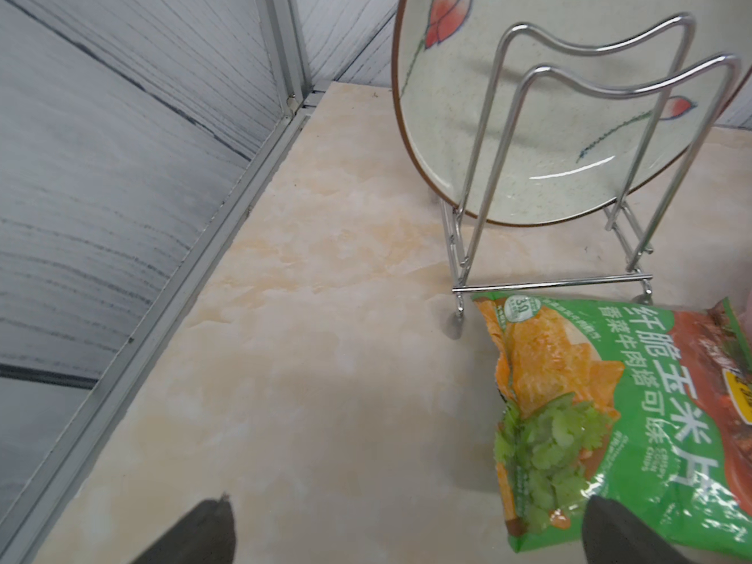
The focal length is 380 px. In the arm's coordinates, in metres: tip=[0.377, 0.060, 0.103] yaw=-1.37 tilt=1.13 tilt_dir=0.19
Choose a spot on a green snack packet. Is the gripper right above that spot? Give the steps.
Green snack packet: at (639, 419)
Where the gripper would land: (396, 553)
Offset right in the image ≈ 0.097 m
Offset up in the image ≈ 0.037 m
Image right, in the arm's axes = (cos(yaw), sin(yaw)) = (cos(-1.37), sin(-1.37)) = (0.199, -0.980)
Image up, in the arm's axes = (-sin(yaw), cos(yaw)) = (0.980, 0.199)
Move = offset right × image right + offset up × image up = 0.097 × (0.199, -0.980) + 0.037 × (0.980, 0.199) = (0.056, -0.088) m
Goal = tip + move = (0.377, 0.060) + (0.056, -0.088) = (0.433, -0.028) m
Length of the move = √(0.056² + (-0.088)²) = 0.104 m
Lined up (within 0.02 m)? 0.104 ≥ 0.02, so no
